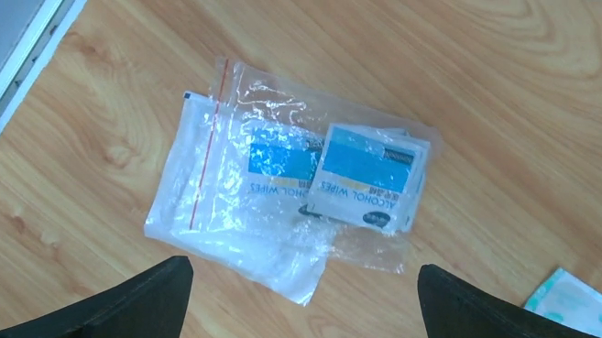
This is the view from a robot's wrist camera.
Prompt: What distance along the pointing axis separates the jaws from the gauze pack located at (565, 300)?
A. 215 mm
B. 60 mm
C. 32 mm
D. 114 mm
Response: C.

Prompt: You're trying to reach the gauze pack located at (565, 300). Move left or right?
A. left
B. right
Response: B.

